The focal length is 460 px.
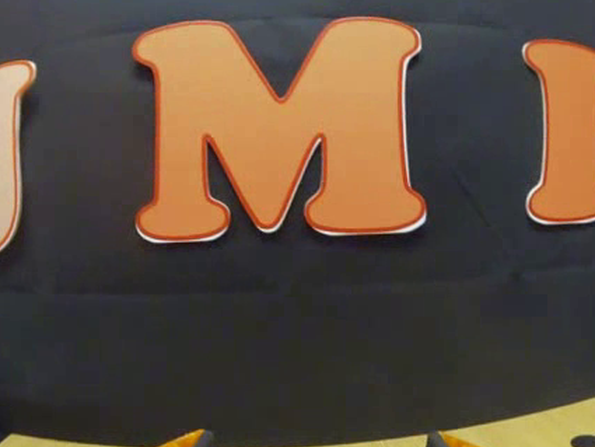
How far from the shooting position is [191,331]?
0.595 meters

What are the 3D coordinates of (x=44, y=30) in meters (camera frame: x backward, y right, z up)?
(-0.534, -0.381, 0.331)

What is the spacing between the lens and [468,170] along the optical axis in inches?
22.83

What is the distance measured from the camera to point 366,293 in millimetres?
597

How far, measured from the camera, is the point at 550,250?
1.931 ft

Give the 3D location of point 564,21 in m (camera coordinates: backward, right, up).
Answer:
(-0.547, 0.412, 0.370)

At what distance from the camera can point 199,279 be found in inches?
23.08

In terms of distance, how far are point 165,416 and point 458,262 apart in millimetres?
513

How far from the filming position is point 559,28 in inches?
21.62

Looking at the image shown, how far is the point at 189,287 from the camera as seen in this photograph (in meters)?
0.587

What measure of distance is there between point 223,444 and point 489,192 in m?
0.595

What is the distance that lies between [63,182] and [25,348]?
30.5 centimetres

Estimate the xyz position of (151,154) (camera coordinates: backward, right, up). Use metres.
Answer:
(-0.557, -0.190, 0.103)

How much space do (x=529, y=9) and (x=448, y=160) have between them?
12.52 inches

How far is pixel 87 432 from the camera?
616 millimetres

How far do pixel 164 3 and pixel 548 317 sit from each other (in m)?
0.770

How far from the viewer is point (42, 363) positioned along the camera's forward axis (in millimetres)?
595

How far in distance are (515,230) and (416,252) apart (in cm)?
15.8
